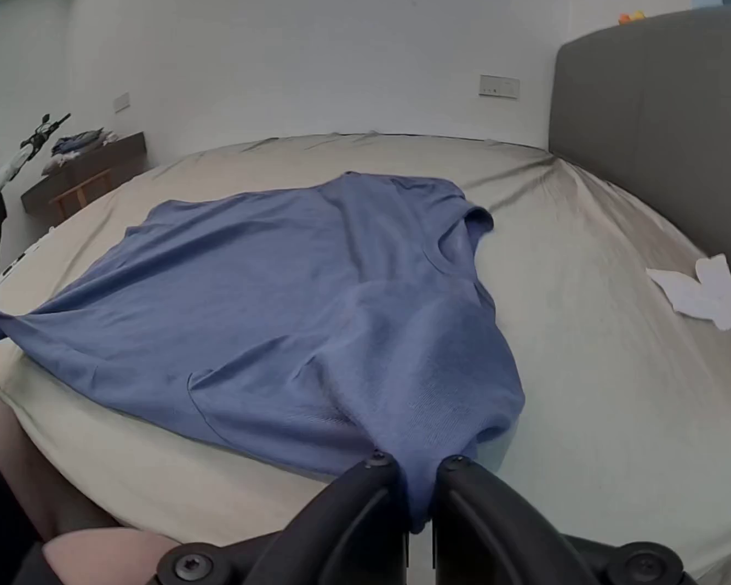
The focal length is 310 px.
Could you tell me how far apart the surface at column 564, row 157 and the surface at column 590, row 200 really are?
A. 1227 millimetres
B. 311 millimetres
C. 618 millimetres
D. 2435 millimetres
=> C. 618 millimetres
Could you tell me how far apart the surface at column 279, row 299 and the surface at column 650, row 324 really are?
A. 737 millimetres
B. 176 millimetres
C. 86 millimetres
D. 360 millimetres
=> D. 360 millimetres
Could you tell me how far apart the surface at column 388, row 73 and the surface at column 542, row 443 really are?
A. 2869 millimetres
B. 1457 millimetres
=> B. 1457 millimetres
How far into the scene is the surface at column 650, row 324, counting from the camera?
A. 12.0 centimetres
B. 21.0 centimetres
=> B. 21.0 centimetres
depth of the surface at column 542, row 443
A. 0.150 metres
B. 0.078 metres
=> A. 0.150 metres
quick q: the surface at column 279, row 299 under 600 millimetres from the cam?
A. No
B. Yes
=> B. Yes
